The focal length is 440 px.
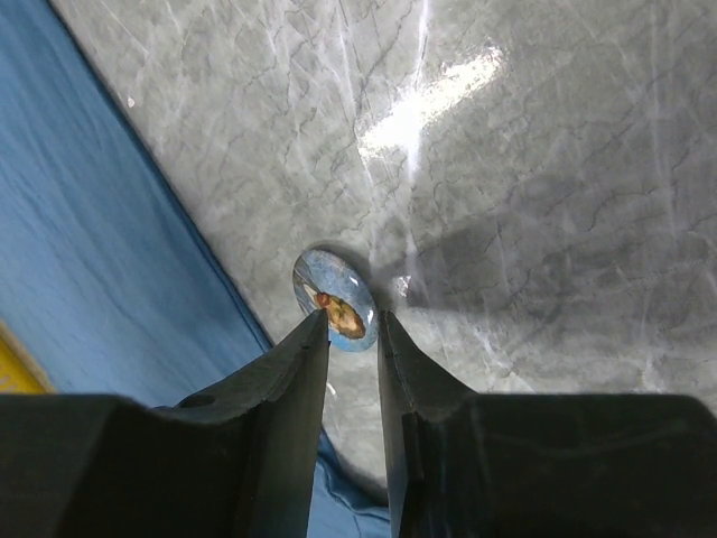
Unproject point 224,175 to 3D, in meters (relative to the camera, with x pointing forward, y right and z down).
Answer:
(0.174, -0.056, -0.036)

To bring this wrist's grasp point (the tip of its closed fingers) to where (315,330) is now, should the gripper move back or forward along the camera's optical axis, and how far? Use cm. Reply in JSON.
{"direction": "back", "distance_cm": 2.2}

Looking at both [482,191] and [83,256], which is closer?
[482,191]

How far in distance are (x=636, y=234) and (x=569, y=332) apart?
0.04m

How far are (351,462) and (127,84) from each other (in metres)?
0.21

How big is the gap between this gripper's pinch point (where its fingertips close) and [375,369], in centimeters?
4.3

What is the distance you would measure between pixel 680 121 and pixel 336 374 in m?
0.16

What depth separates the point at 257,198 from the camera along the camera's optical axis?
0.17 metres

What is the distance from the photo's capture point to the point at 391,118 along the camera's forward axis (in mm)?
123

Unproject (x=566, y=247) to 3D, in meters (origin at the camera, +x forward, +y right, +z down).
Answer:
(0.115, 0.052, -0.005)

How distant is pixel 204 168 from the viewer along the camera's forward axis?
0.18 meters

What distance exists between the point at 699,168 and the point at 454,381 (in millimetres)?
68

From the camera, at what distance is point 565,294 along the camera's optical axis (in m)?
0.12

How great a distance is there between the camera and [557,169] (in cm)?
10.6

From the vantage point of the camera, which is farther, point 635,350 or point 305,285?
point 305,285

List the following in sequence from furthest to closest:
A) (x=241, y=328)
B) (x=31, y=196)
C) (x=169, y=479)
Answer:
(x=31, y=196) > (x=241, y=328) > (x=169, y=479)

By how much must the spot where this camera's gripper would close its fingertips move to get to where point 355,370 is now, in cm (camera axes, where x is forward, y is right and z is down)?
(4.2, 0.0, 2.7)

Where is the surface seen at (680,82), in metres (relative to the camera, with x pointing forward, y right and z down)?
(0.086, 0.062, -0.036)

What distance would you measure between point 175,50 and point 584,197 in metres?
0.14

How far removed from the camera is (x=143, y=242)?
0.23 metres

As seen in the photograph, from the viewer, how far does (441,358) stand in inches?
6.26

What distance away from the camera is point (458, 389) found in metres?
0.08

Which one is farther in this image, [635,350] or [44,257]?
[44,257]

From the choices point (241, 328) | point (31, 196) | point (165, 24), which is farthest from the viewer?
point (31, 196)

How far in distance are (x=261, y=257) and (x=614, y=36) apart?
0.14 metres

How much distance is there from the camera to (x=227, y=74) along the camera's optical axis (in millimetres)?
147

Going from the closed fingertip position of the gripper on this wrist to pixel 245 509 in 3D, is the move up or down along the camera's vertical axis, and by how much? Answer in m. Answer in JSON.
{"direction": "down", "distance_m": 0.018}
